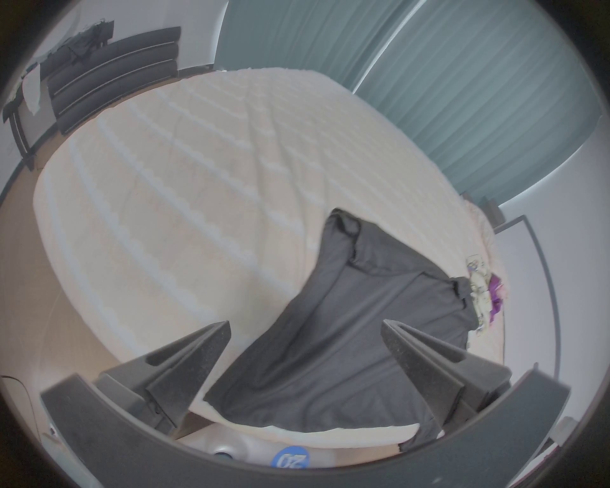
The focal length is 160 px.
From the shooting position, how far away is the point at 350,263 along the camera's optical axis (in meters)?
0.242

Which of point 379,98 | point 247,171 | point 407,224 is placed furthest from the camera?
point 379,98

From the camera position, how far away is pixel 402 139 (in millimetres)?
764

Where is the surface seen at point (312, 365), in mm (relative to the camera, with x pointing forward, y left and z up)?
(162, -8, -139)

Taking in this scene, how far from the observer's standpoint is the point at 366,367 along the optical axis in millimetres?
186

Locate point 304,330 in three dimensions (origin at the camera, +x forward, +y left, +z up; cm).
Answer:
(17.6, 0.0, -9.9)

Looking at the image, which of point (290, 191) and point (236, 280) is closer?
point (236, 280)

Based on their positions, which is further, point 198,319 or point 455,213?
point 455,213

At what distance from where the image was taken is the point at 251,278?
18.2cm

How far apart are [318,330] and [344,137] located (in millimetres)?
489

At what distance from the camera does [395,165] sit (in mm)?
508

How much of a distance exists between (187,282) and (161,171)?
6.57 inches

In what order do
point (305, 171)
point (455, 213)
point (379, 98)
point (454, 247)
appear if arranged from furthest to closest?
point (379, 98)
point (455, 213)
point (454, 247)
point (305, 171)

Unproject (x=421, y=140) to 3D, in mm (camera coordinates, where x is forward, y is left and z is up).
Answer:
(1086, -1000, 888)

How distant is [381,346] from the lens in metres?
0.210

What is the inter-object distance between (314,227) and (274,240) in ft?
0.226

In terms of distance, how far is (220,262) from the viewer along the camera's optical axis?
174 millimetres

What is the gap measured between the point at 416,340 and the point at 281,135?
38.2cm

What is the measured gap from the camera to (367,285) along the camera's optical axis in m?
0.242

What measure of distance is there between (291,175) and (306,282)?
0.574ft

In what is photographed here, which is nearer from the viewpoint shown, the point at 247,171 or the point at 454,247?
the point at 247,171

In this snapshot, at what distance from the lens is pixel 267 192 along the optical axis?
23.6 centimetres

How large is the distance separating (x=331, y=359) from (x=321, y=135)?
1.519ft
